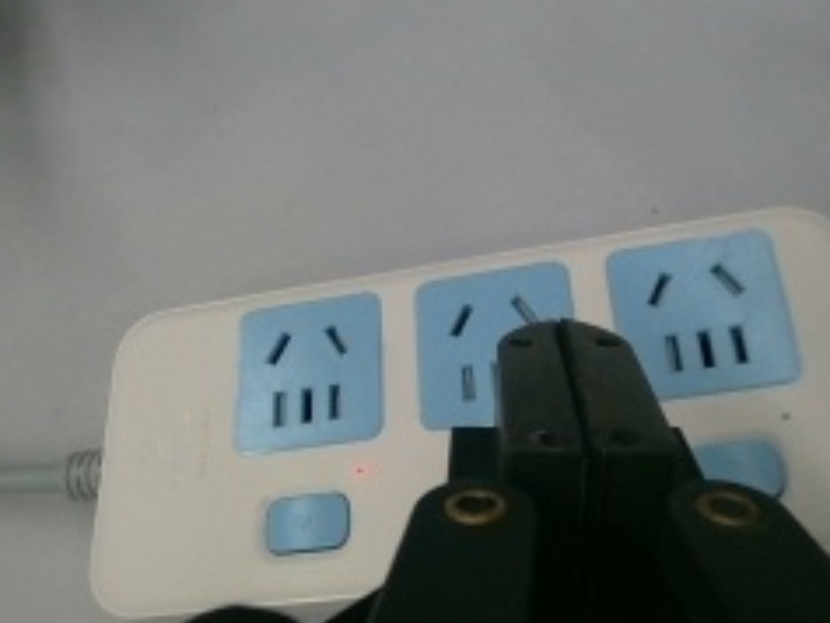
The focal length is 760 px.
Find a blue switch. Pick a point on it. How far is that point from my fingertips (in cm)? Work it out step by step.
Where the fingertips would meet: pixel (538, 369), depth ≈ 11.2 cm
Blue switch: pixel (306, 523), depth ≈ 15.4 cm
Forward = object depth - fingertip depth = 15.4 - 11.2 = 4.2 cm
Right of the fingertips ≈ -4.4 cm
Down from the fingertips ≈ 3.4 cm
Straight-line distance = √(forward² + right² + down²) = √(4.2² + (-4.4)² + 3.4²) = 7.0 cm
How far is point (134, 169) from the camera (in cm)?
24.4
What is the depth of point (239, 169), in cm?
23.4
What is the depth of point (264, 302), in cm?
17.7
